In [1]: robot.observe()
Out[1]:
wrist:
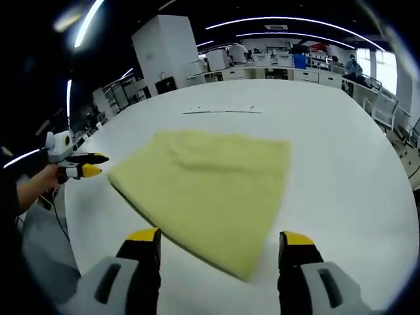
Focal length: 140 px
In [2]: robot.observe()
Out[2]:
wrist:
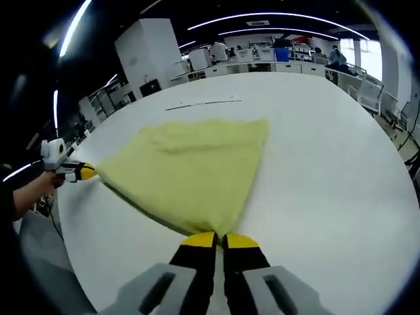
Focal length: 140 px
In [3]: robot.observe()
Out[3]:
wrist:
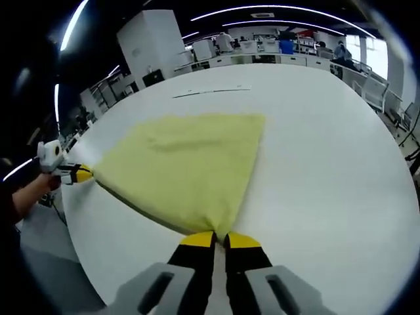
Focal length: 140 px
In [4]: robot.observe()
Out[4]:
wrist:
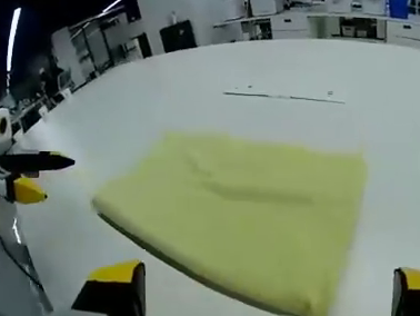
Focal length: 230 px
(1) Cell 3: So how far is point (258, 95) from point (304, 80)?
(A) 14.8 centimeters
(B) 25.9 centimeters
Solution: (B) 25.9 centimeters
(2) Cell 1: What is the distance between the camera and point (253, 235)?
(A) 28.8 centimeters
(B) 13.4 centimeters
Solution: (B) 13.4 centimeters
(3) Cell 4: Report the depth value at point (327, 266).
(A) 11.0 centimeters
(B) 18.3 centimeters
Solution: (B) 18.3 centimeters
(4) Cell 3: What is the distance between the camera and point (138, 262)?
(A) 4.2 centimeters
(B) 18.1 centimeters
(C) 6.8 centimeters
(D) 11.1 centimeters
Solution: (D) 11.1 centimeters
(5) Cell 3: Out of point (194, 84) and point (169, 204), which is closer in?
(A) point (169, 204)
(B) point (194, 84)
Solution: (A) point (169, 204)
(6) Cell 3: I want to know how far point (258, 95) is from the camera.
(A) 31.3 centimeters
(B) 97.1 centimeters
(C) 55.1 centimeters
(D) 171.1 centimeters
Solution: (A) 31.3 centimeters
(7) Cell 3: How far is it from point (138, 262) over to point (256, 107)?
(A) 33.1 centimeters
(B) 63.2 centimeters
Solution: (A) 33.1 centimeters
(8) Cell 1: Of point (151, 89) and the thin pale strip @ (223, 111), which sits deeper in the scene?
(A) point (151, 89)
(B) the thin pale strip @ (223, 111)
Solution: (A) point (151, 89)
